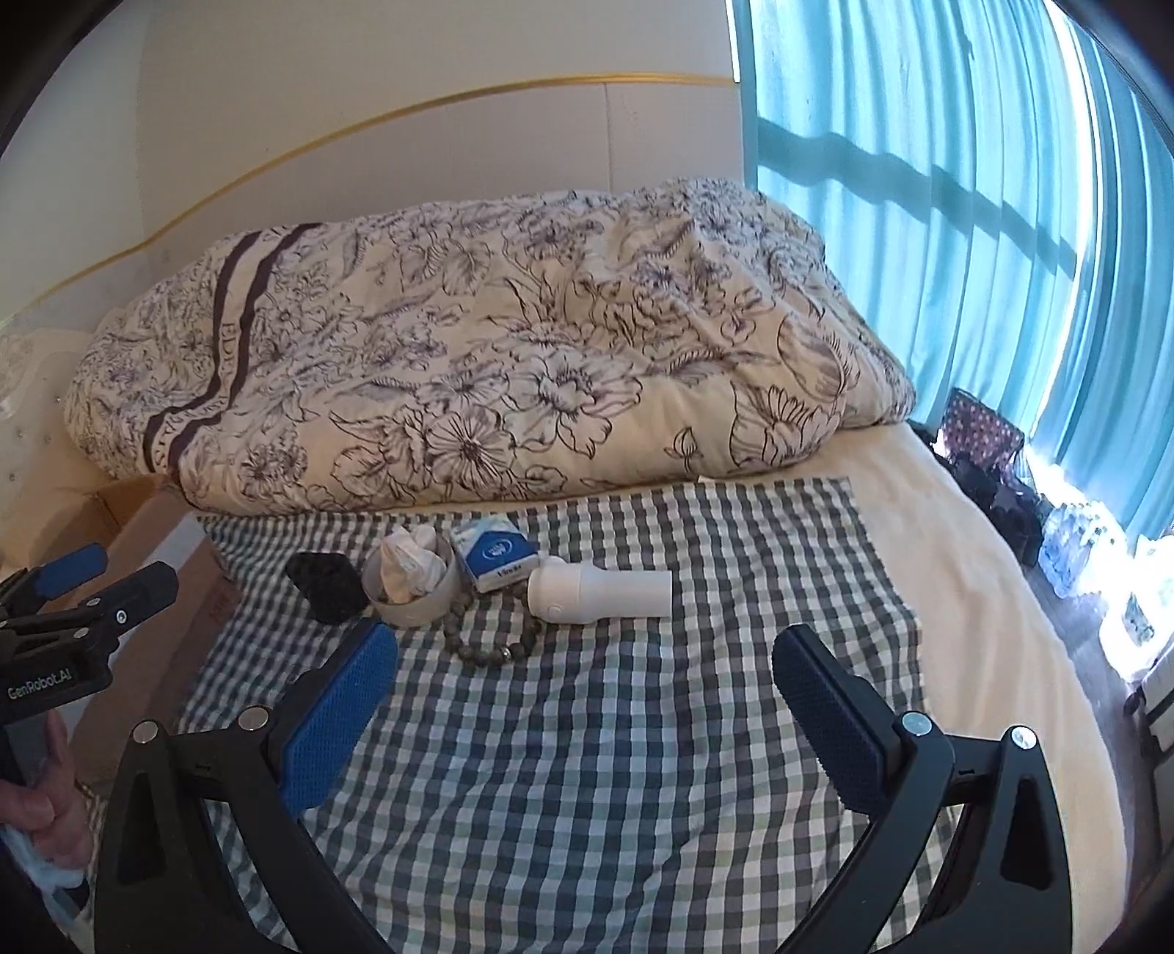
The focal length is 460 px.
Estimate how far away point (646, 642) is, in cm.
29.3
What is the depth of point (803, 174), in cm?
90.1
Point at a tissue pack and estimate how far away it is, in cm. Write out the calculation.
Location: (495, 551)
Edge pixels: (464, 566), (523, 534)
Size in pixels = √((523 - 464)² + (566 - 534)²) = 67 px
Actual size ≈ 5.4 cm
Distance from the camera = focal length · actual size / size in pixels = 460 · 5.4 / 67 = 37.1 cm
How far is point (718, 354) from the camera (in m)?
0.401
